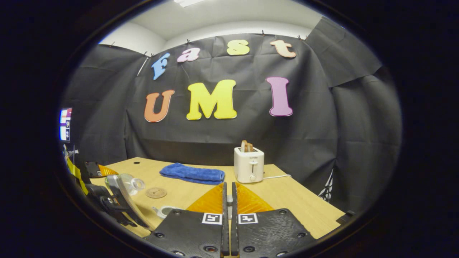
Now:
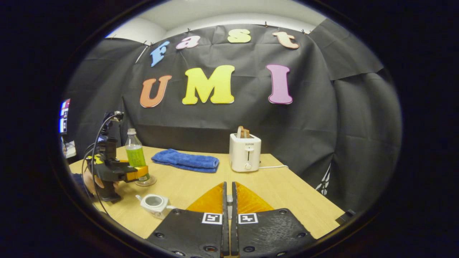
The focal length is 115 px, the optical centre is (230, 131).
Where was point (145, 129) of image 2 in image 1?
[150, 143]
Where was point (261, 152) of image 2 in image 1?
[265, 163]
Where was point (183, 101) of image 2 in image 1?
[188, 117]
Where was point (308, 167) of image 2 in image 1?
[311, 175]
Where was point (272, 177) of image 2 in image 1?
[276, 187]
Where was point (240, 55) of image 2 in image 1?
[240, 68]
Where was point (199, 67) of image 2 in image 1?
[201, 82]
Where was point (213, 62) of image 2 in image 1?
[215, 76]
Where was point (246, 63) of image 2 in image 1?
[246, 77]
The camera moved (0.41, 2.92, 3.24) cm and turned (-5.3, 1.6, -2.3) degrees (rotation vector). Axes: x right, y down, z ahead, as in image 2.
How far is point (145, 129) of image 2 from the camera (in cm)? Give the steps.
Match in image 1: (150, 143)
Lens distortion: too large to triangulate
Estimated depth: about 71.9 cm
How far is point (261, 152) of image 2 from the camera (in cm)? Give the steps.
Match in image 1: (265, 163)
Lens distortion: too large to triangulate
Estimated depth: about 69.1 cm
